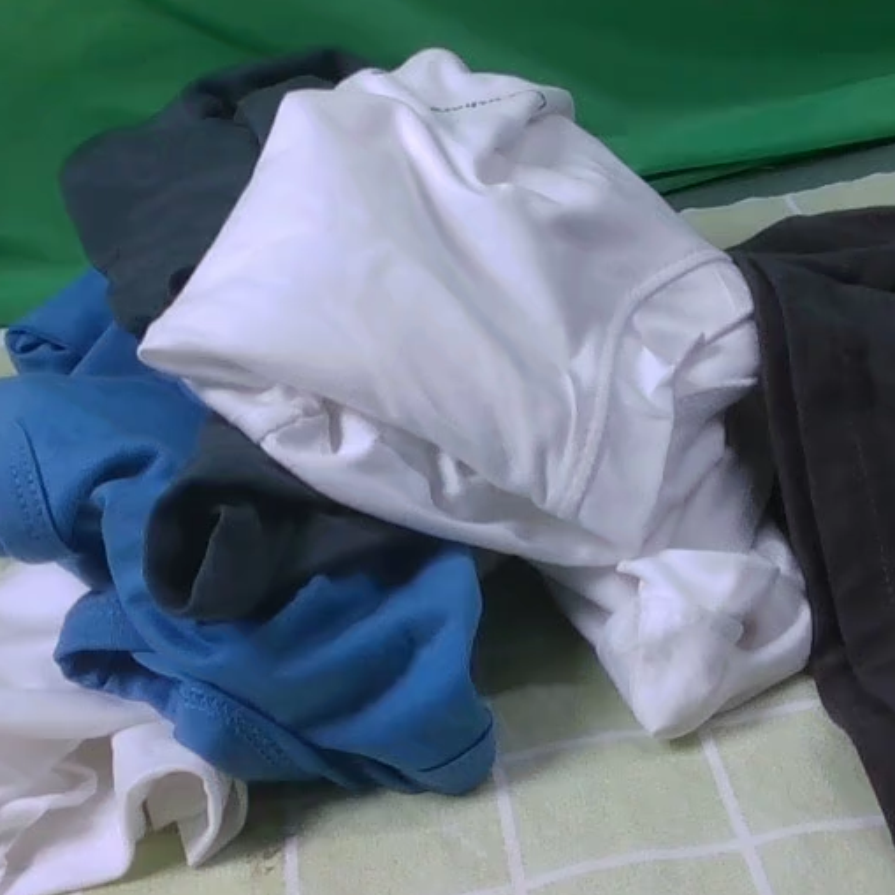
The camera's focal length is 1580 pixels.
### Can I get the width of the cloth seen at [454, 320] in cm?
That'd be about 15.8 centimetres.

### Find the depth of the cloth seen at [454, 320]. Measure in cm.
Somewhere near 36.8 centimetres.

